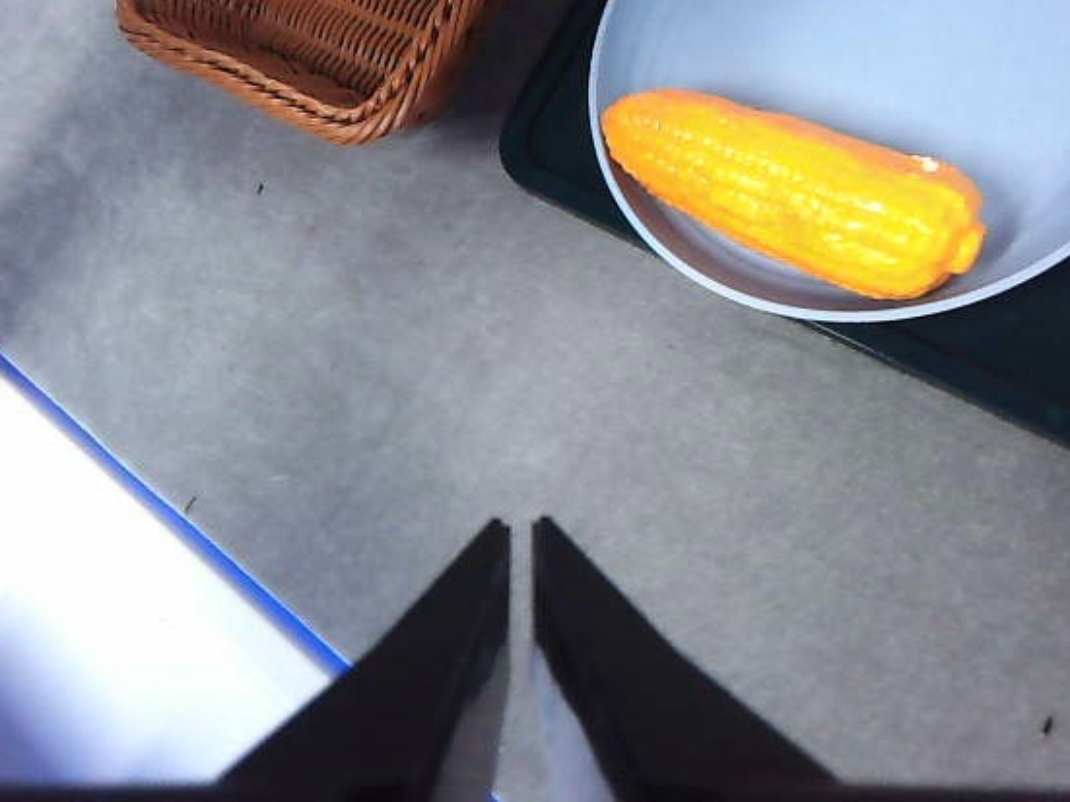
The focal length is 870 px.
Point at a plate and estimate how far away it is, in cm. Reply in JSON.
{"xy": [917, 10], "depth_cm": 32.6}
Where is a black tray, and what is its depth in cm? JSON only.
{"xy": [1034, 354], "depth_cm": 28.4}
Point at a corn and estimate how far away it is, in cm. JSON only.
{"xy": [878, 220], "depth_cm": 27.2}
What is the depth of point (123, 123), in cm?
49.5
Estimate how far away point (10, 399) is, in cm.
47.1
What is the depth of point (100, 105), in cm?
50.6
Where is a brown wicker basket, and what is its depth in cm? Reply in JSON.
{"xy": [331, 0], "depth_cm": 43.8}
